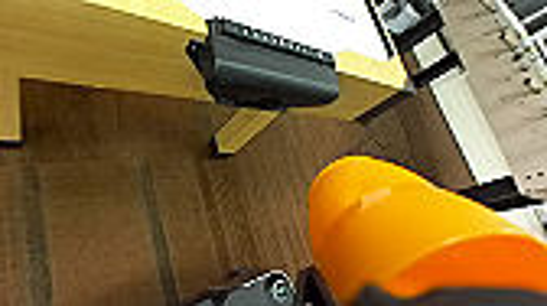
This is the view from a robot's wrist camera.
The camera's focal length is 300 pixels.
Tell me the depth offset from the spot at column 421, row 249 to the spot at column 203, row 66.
266 mm.

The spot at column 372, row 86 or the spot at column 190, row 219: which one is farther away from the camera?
The spot at column 190, row 219.

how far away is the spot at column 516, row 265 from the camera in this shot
103 mm.

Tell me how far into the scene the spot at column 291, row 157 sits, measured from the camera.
1512 mm.

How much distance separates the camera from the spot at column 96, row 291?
832 mm.

